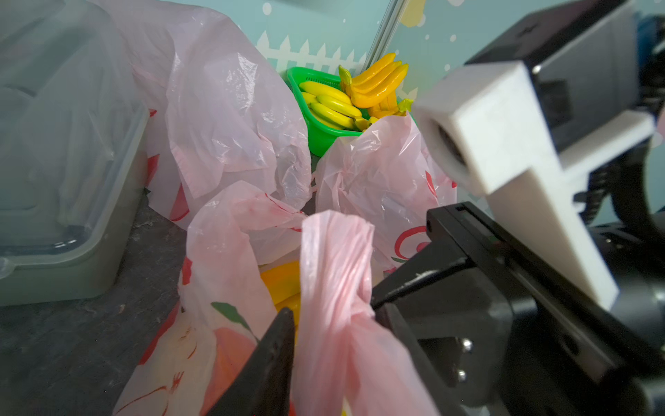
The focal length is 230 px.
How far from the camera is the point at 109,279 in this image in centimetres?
24.4

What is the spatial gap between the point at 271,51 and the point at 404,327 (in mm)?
652

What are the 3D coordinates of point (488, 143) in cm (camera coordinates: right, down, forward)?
(4.1, -1.5, 6.2)

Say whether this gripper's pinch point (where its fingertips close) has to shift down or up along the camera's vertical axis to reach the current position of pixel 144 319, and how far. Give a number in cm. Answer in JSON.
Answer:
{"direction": "down", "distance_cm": 7.1}

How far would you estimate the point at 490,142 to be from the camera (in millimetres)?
62

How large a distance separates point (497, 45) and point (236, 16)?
0.574 metres

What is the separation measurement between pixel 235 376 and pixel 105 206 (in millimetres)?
233

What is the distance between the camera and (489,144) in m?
0.062

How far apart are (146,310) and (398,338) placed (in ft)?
1.016

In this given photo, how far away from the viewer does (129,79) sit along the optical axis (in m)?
0.261

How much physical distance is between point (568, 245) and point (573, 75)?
0.144 ft

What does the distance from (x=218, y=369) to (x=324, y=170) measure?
12.32 inches

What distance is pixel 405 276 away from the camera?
0.096 m

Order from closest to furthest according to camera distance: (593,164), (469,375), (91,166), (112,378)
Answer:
1. (593,164)
2. (469,375)
3. (91,166)
4. (112,378)

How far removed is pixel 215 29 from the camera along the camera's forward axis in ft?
0.859

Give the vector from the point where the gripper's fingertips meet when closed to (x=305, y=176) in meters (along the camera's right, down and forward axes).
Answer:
(-0.044, -0.085, 0.248)

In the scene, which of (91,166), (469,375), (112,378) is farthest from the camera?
(112,378)

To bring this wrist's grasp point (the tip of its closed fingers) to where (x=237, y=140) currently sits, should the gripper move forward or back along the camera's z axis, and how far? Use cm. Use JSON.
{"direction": "forward", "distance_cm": 14.3}

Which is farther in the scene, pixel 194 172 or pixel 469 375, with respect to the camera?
pixel 194 172

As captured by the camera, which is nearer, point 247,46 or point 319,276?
point 319,276

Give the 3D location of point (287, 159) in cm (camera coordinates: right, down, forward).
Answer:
(-6.8, -5.5, 32.9)

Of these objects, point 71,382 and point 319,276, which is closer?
point 319,276

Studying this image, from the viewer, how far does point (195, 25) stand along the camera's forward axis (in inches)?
10.57

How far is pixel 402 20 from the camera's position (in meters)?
0.714

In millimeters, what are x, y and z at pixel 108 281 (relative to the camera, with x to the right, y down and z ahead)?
(-240, 79, 245)

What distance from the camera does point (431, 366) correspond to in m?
0.062

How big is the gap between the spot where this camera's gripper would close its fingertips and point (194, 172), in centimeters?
22.3
